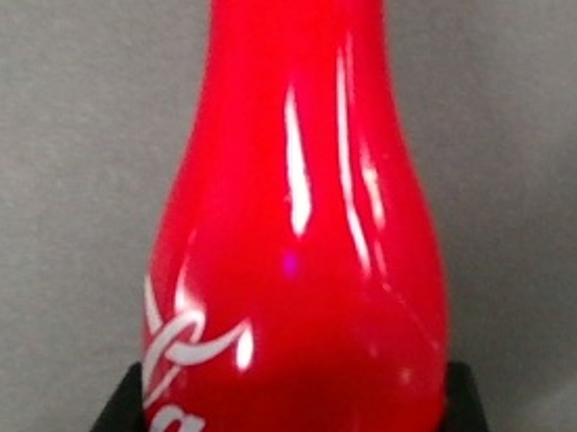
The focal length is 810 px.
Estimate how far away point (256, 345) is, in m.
0.107
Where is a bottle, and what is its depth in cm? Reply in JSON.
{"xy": [295, 297], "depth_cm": 10.7}
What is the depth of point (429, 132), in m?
0.156
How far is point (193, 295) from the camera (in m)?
0.111
